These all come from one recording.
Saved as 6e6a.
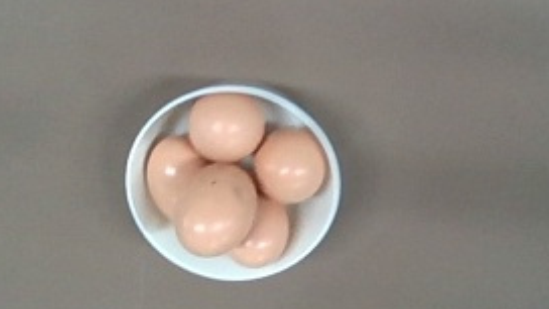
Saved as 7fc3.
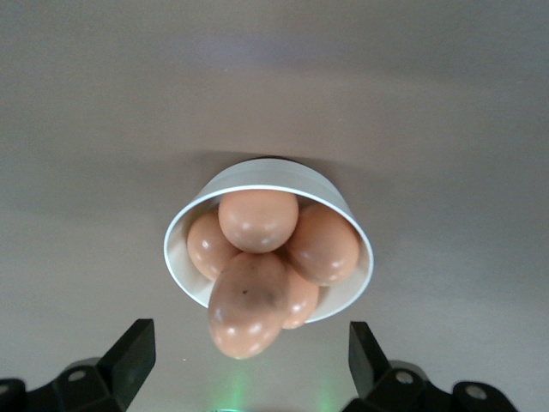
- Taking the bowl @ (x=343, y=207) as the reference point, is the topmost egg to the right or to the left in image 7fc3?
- Left.
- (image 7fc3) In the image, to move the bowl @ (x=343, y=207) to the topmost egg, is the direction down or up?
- Down.
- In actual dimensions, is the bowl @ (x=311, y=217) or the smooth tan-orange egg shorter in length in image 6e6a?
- The smooth tan-orange egg.
